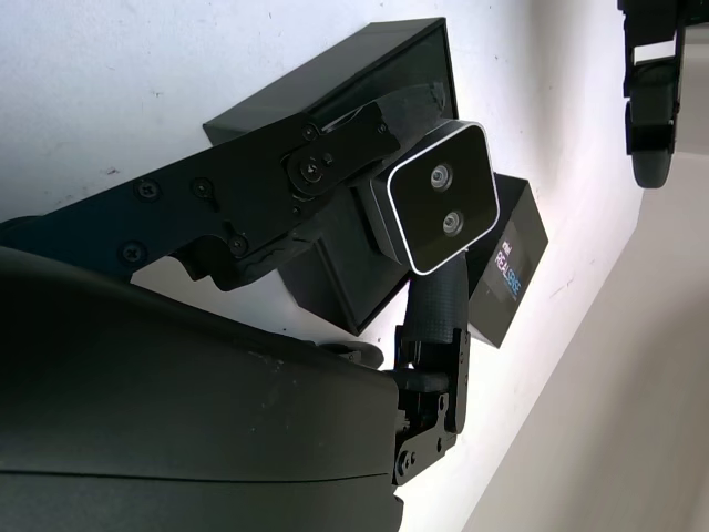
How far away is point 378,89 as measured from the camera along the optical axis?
141 mm

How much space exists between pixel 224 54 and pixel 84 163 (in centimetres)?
5.5

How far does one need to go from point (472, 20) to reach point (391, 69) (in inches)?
4.84

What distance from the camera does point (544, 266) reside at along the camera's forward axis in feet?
1.616

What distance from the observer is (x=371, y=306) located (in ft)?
0.576

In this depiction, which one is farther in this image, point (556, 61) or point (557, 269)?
point (557, 269)

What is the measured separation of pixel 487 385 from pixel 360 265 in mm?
369

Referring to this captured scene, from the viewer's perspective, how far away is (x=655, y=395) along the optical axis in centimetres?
84.3

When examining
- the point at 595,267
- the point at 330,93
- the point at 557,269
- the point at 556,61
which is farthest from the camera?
the point at 595,267

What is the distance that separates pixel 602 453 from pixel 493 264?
27.84 inches

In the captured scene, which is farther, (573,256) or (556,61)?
(573,256)

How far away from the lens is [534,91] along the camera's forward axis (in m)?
0.321

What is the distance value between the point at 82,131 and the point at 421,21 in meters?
0.120

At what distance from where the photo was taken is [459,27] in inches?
8.92

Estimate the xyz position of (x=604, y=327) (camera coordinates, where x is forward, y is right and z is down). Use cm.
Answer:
(94.1, 52.4, 13.2)

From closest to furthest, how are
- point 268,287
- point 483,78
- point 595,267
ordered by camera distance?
1. point 268,287
2. point 483,78
3. point 595,267

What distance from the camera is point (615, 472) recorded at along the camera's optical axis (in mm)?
754

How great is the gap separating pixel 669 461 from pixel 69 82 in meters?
0.974

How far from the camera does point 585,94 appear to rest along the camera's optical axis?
406 mm

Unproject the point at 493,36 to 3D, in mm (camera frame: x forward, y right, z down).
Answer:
(254, 76, -136)

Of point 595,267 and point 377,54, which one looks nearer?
point 377,54

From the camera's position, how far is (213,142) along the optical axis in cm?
14.3

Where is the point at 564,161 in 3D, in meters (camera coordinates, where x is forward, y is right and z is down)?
(0.425, 0.197, -0.103)
